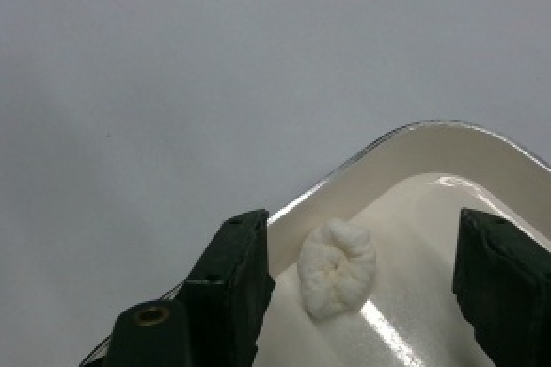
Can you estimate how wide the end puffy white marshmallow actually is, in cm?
2.2

